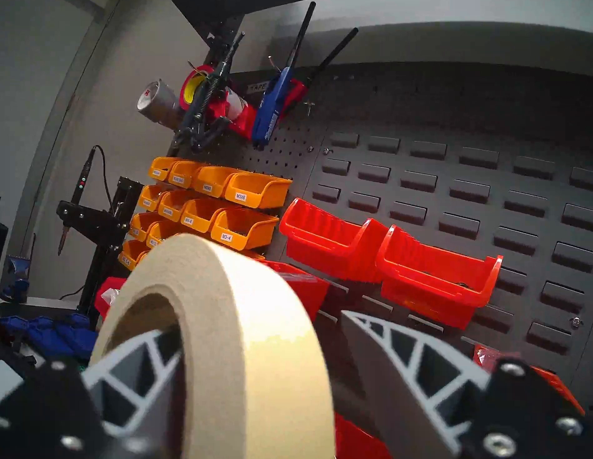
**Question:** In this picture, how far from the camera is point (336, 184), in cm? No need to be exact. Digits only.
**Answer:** 53

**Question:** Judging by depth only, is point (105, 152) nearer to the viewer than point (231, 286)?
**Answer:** No.

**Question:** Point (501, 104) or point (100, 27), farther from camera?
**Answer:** point (100, 27)

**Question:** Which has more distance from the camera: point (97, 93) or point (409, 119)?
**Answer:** point (97, 93)

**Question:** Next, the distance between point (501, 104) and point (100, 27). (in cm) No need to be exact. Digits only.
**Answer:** 243

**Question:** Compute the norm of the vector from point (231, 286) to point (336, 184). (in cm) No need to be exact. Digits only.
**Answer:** 47

